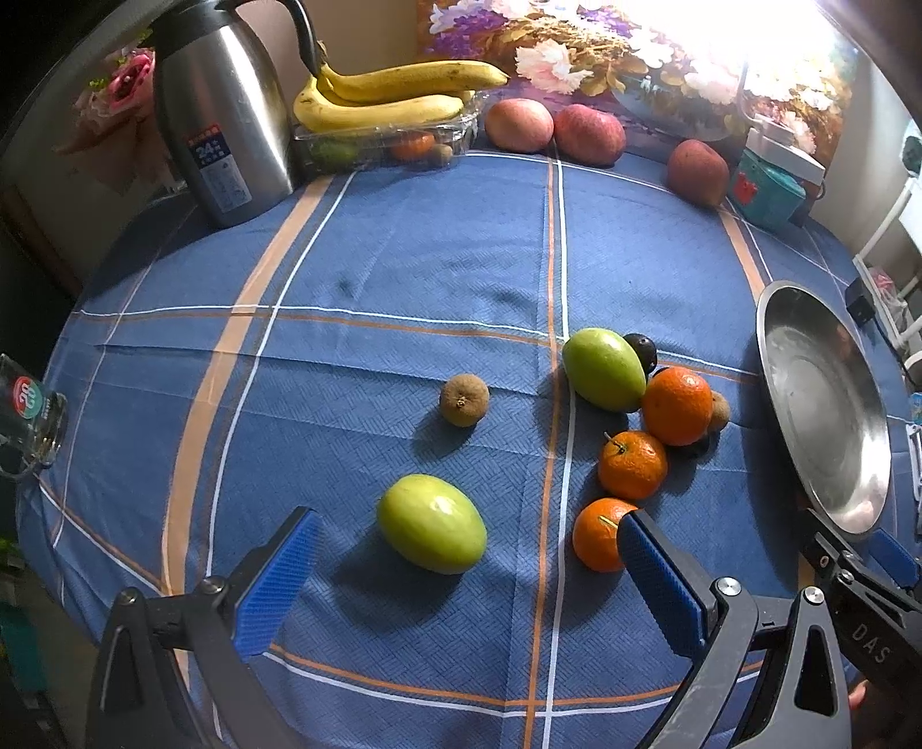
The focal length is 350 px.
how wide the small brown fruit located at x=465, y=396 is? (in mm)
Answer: 27
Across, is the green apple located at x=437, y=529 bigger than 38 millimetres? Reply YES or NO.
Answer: YES.
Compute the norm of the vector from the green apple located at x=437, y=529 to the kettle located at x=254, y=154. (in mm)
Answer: 348
